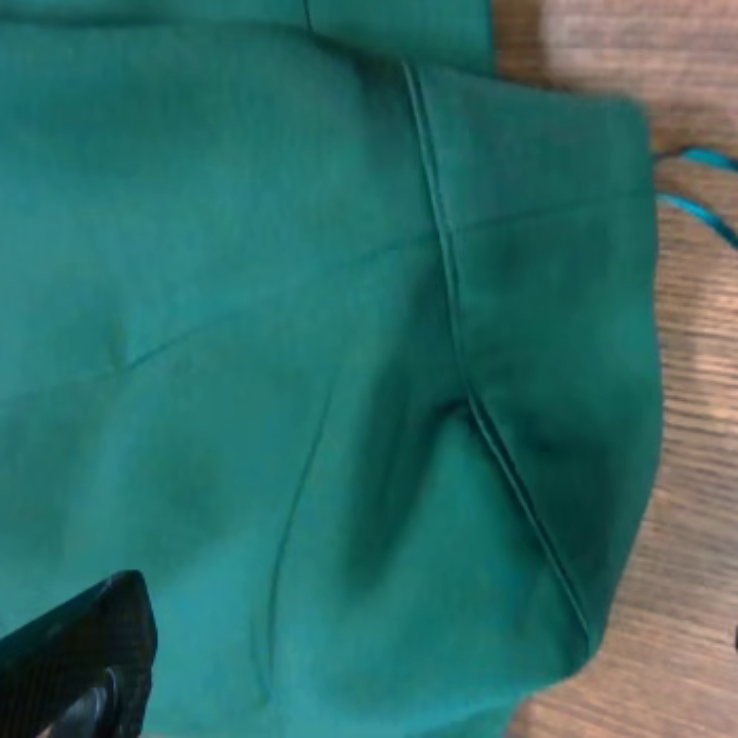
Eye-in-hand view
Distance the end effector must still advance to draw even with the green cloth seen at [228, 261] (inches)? 3.9 in.
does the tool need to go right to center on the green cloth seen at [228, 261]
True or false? False.
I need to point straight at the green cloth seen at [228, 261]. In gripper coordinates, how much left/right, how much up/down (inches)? Left 2.4 in, up 0.8 in.
